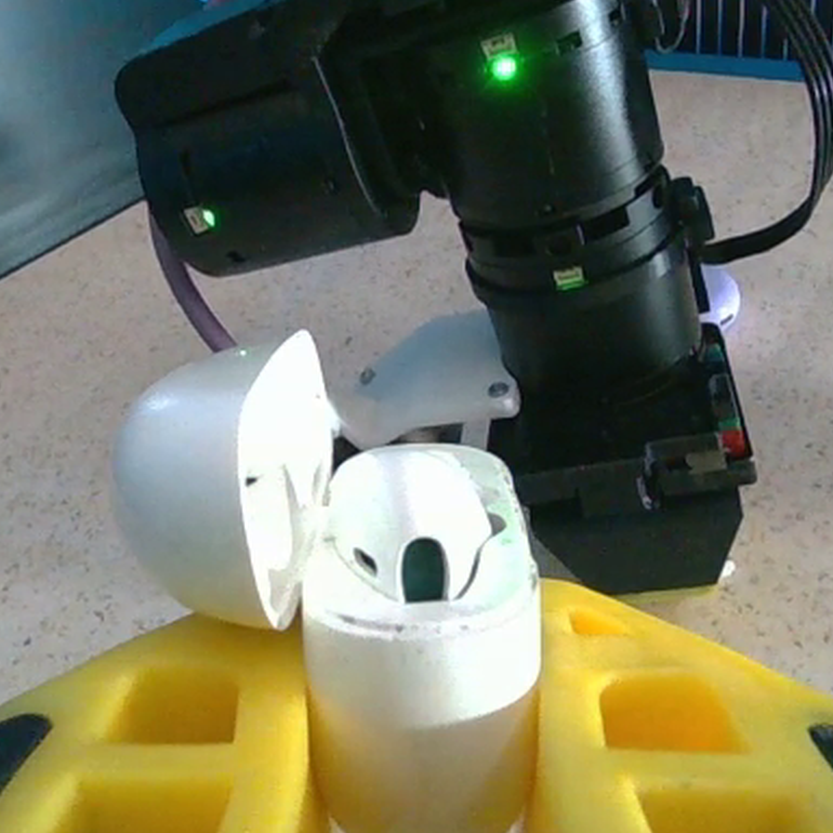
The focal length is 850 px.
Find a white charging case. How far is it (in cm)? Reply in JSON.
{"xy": [416, 650], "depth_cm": 6.0}
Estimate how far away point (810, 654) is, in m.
0.262
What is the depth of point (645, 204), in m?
0.205
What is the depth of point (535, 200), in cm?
19.7
